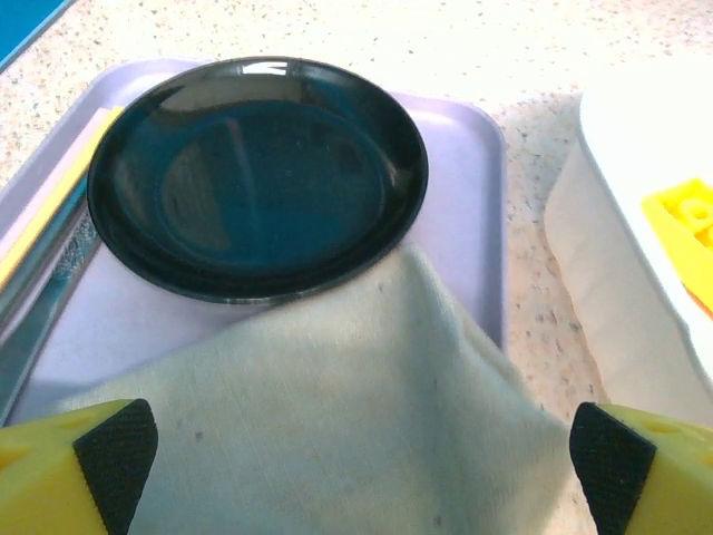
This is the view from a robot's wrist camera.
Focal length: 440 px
- Locate the black plate with one point. (Use "n/a" if it's out of view.)
- [257, 180]
- How far does the lavender tray at [474, 234] lie from the point of view of this shot? (Use "n/a" if it's out of view.)
- around 20 cm
- Could you check if the spot at pixel [377, 498] is closer to the camera than 6.3 cm?
- no
- Nearer to camera: the spot at pixel [608, 501], or the spot at pixel [251, 235]?
- the spot at pixel [608, 501]
